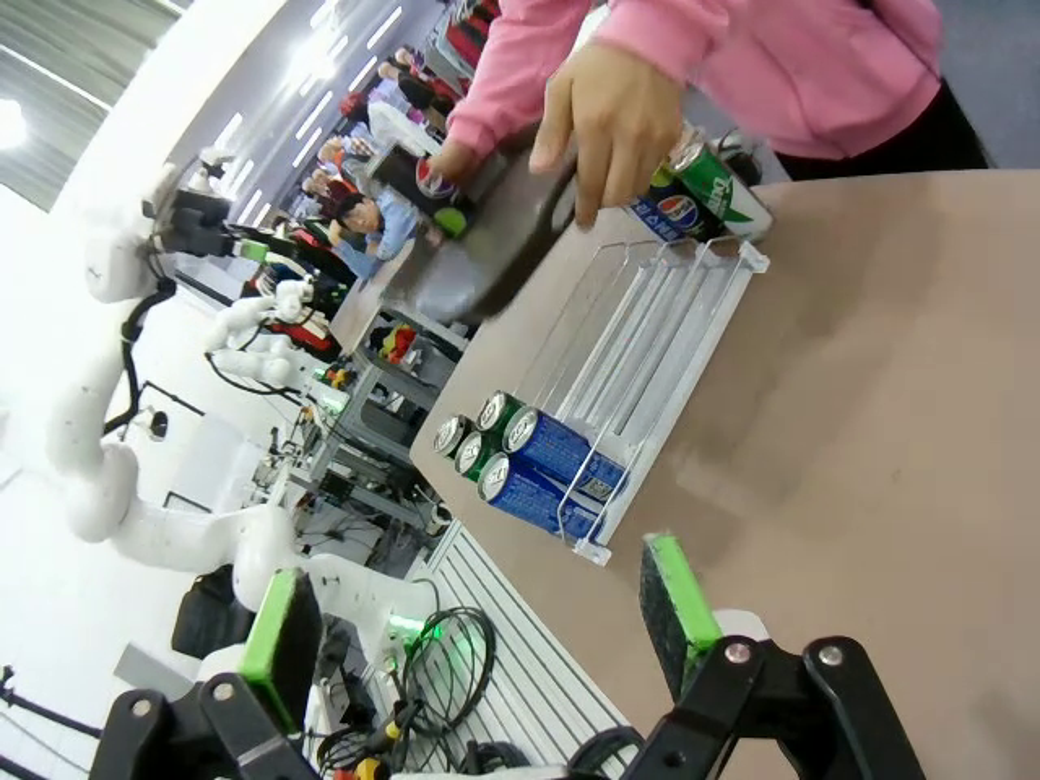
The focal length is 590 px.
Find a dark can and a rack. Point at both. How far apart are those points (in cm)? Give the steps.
Dark can: pixel (499, 407), depth ≈ 63.7 cm
Rack: pixel (629, 345), depth ≈ 74.1 cm
Difference across the image ≈ 17.9 cm
Depth difference = 74.1 - 63.7 = 10.4 cm
Distance = sqrt(difference across the image^2 + depth difference^2) = sqrt(17.9^2 + 10.4^2) = 20.7 cm
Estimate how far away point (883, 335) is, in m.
0.44
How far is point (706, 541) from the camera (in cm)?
50.4
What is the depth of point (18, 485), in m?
3.08
